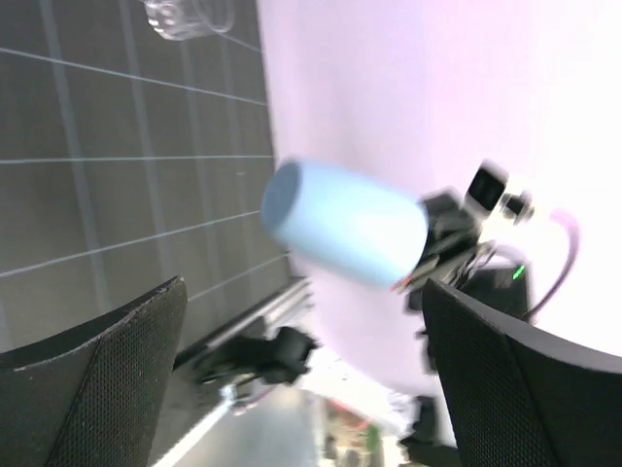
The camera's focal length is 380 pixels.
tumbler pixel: (345,224)
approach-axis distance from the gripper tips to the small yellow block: Not in this picture
